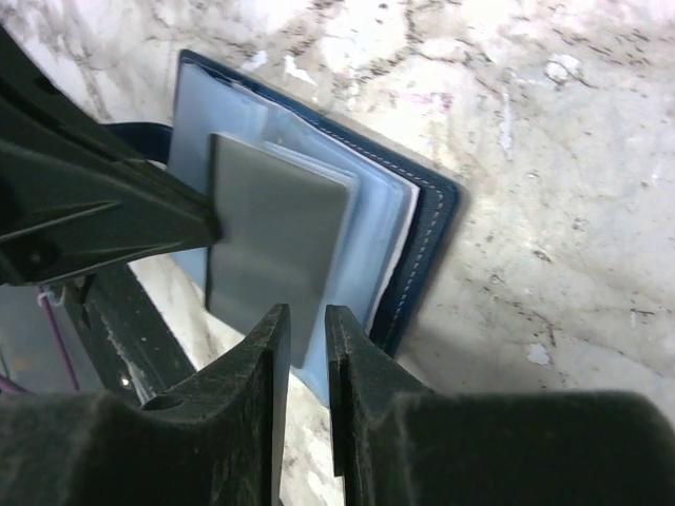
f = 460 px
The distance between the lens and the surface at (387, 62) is 5.7 inches.
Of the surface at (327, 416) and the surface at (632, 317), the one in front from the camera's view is the surface at (632, 317).
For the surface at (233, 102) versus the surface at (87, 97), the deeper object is the surface at (87, 97).
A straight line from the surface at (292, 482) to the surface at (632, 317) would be 6.5 inches long.
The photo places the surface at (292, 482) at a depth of 8.3 inches.
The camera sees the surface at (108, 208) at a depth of 6.6 inches.
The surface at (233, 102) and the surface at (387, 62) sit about 2.8 inches from each other.
